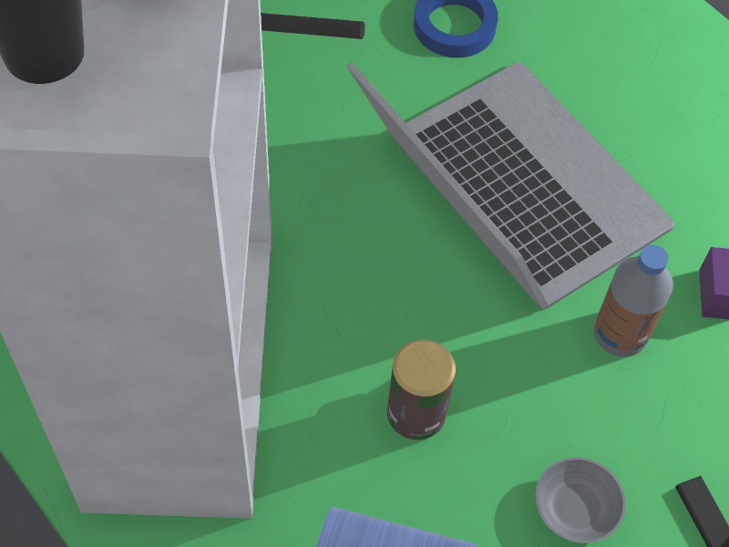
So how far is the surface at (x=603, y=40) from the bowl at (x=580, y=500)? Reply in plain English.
Going straight from the surface at (x=603, y=40) to the bowl at (x=580, y=500) covers 66 cm.

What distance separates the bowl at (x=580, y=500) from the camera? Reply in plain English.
The bowl at (x=580, y=500) lies at roughly 138 cm from the camera.

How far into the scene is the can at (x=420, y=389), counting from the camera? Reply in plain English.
The range from the camera to the can at (x=420, y=389) is 131 cm.

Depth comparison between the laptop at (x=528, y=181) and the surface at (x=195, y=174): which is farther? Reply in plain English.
Out of the laptop at (x=528, y=181) and the surface at (x=195, y=174), the one further from the camera is the laptop at (x=528, y=181).

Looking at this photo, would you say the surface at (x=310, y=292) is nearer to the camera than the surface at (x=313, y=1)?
yes

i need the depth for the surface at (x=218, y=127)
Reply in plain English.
Seen from the camera, the surface at (x=218, y=127) lies at a depth of 121 cm.

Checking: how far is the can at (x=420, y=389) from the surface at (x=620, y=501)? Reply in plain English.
The direct distance between the can at (x=420, y=389) and the surface at (x=620, y=501) works out to 26 cm.

